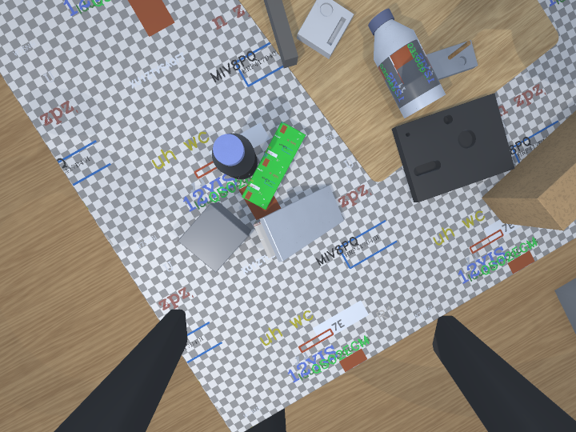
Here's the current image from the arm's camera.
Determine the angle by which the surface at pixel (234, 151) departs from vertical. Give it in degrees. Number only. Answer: 90
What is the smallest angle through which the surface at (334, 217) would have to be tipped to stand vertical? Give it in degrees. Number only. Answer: 51
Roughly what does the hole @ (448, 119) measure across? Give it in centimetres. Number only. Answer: 1.3
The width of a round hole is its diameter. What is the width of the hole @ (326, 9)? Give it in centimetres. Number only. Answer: 1.8
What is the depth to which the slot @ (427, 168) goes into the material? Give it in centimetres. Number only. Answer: 1.2
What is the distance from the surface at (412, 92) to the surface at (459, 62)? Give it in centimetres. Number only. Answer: 11.2
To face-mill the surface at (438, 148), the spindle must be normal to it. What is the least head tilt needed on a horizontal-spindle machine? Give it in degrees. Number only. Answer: 90
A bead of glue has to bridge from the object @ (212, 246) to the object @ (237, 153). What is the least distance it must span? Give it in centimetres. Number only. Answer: 4.0
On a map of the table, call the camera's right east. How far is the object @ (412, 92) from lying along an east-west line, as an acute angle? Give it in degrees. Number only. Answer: 60
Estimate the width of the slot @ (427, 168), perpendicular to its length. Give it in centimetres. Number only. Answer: 1.4
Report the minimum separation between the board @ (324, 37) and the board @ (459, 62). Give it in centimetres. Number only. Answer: 11.2
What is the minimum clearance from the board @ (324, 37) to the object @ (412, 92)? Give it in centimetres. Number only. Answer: 2.5
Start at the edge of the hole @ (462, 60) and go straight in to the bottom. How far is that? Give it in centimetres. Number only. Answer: 0.4
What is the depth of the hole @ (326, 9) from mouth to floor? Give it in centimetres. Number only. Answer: 0.3
